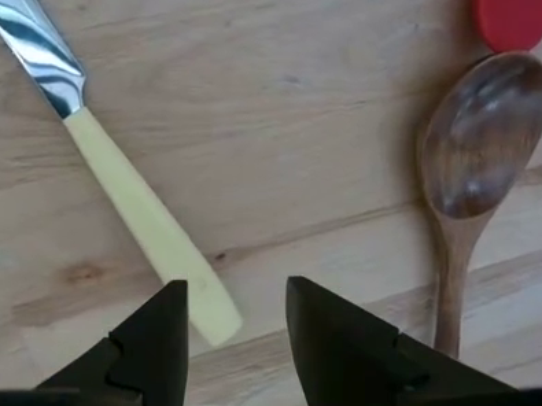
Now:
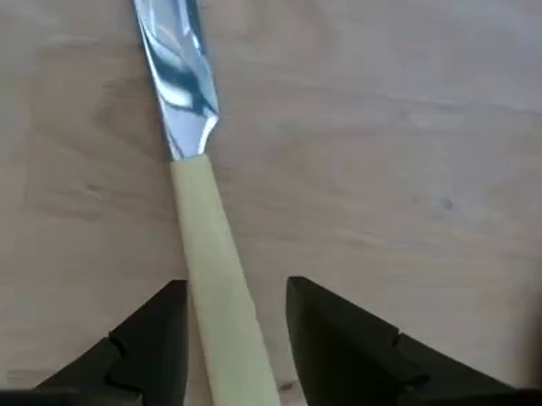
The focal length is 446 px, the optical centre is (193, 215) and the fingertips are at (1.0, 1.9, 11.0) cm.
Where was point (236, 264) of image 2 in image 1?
[141, 182]
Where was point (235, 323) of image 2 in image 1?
[152, 222]
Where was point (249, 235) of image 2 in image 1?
[143, 155]
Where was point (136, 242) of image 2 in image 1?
[64, 188]
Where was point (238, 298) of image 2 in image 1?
[151, 206]
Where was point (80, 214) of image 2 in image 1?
[16, 182]
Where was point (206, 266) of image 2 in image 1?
[120, 192]
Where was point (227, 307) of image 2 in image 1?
[142, 213]
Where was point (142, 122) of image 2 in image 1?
[32, 99]
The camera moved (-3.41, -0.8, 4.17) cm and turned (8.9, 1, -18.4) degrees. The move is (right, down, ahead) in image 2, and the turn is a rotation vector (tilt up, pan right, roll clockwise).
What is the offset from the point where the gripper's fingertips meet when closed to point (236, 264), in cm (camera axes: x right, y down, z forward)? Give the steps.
In image 1: (141, 182)
Lens distortion: small
Without the rotation = (141, 182) rotated by (-8.9, -1, 18.4) degrees = (135, 234)
Disparity in x = 135 − 236 = -101 px
Pixels from centre = 135 − 193 = -58 px
Depth = (focal length × move right − pixels from centre × move ahead) / disparity = (446 × (-3.41) − (-58) × 4.17) / (-101) = (-1520.86 − (-241.86)) / (-101) = -1279 / (-101) = 12.7 cm
Right of the camera = (x − centre x) × depth / focal length = (236 − 193) × 12.7 / 446 = 1.2 cm
Down from the camera = (y − centre y) × depth / focal length = (264 − 215) × 12.7 / 446 = 1.4 cm
Offset = (right, down, depth) − fingertips = (1.2, 1.4, 12.7) − (1.0, 1.9, 11.0) = (0.2, -0.5, 1.7) cm
Would closing now pinch that exact spot? no
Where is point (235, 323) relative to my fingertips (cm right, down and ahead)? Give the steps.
In image 1: (152, 222)
Lens distortion: small
Without the rotation = (152, 222) rotated by (-8.9, -1, 18.4) degrees = (132, 276)
Disparity in x = 132 − 235 = -103 px
Pixels from centre = 132 − 193 = -61 px
Depth = (focal length × move right − pixels from centre × move ahead) / disparity = (446 × (-3.41) − (-61) × 4.17) / (-103) = (-1520.86 − (-254.37)) / (-103) = -1266.49 / (-103) = 12.3 cm
Right of the camera = (x − centre x) × depth / focal length = (235 − 193) × 12.3 / 446 = 1.2 cm
Down from the camera = (y − centre y) × depth / focal length = (323 − 215) × 12.3 / 446 = 3.0 cm
Offset = (right, down, depth) − fingertips = (1.2, 3.0, 12.3) − (1.0, 1.9, 11.0) = (0.2, 1.1, 1.3) cm
Would closing now pinch that exact spot? maybe
